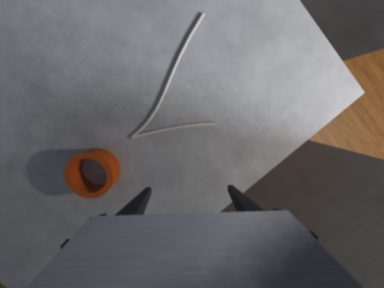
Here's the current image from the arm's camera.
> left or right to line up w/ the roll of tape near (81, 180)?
My answer: left.
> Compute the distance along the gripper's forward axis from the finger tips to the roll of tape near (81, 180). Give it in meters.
Still 0.267 m.
